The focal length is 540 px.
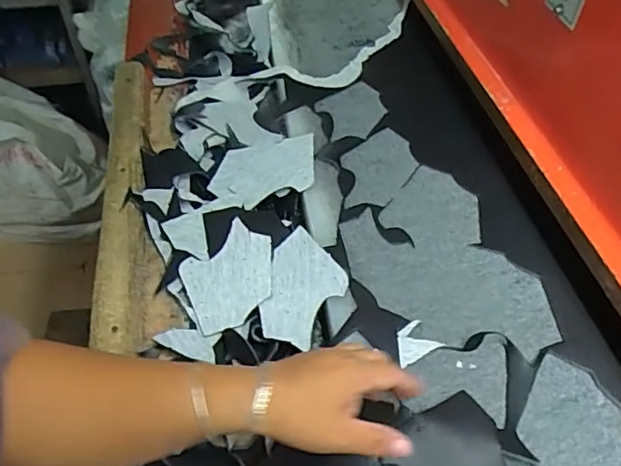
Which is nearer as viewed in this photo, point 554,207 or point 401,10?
point 554,207

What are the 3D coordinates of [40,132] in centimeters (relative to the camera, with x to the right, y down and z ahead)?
(-74.5, -27.7, 150.5)

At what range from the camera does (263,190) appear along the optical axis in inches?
25.85

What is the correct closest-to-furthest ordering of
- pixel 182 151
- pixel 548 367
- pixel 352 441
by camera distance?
pixel 352 441 < pixel 548 367 < pixel 182 151

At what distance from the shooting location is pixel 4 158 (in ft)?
4.692

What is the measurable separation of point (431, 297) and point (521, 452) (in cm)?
16.8

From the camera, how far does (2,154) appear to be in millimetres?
1423

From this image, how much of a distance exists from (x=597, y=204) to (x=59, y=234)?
1546mm

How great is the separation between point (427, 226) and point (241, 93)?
0.358 metres

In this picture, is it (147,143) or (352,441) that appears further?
(147,143)

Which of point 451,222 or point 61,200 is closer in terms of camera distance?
point 451,222

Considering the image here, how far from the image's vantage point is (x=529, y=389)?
1.628ft

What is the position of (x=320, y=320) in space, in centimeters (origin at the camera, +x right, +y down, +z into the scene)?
(1.1, 9.2, 57.5)

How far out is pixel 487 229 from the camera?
78.7 cm

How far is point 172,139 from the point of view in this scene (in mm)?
726

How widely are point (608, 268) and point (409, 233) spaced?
20.6 centimetres

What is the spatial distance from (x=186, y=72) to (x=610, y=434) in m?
0.701

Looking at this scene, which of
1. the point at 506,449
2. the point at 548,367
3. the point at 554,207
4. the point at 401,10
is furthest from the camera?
the point at 401,10

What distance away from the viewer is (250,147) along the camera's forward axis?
2.356 feet

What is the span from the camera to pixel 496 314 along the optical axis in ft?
1.816

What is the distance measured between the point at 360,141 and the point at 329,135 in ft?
0.136

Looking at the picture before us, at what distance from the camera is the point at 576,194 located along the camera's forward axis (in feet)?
1.871

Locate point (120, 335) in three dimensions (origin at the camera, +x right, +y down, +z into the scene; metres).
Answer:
(-0.177, 0.096, 0.506)
